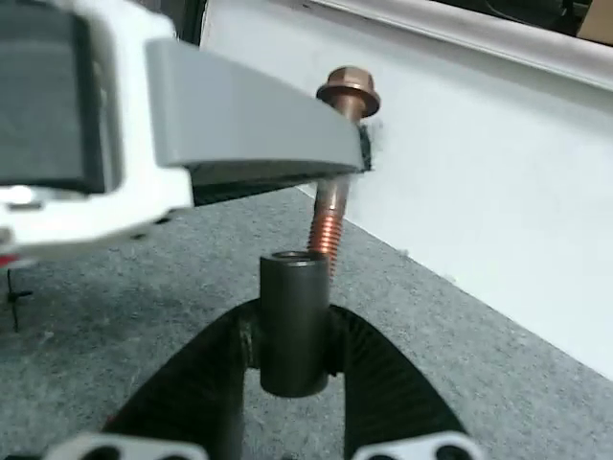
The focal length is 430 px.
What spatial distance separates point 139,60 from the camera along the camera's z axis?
0.077 m

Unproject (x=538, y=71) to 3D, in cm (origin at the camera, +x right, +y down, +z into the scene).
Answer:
(20.7, -14.9, 40.6)

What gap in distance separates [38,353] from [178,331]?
0.273 feet

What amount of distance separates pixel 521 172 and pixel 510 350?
0.572 ft

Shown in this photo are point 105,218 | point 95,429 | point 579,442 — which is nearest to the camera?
point 105,218

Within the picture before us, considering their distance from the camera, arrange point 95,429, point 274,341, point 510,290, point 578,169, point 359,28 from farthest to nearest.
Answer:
point 359,28
point 510,290
point 578,169
point 95,429
point 274,341

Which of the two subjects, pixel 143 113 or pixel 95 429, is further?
pixel 95 429

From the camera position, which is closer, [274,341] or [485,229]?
[274,341]

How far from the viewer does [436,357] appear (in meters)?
0.364

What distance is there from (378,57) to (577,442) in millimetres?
424

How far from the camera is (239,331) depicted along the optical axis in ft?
0.342

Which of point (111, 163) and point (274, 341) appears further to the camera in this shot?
point (274, 341)

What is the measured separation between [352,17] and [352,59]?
1.88 inches

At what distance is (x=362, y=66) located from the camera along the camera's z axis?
525 mm

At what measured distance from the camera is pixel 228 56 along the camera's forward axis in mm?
666

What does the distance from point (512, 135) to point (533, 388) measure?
0.238 metres

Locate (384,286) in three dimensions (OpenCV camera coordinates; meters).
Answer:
(0.069, 0.057, 0.445)

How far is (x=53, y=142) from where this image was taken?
6.8 cm

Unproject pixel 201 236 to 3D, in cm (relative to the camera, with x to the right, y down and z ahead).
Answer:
(-11.5, 0.6, 42.7)

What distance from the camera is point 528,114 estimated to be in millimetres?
421

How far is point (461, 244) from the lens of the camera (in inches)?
19.03

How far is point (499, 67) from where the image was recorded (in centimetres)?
42.8

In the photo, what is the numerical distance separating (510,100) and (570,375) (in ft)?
0.876
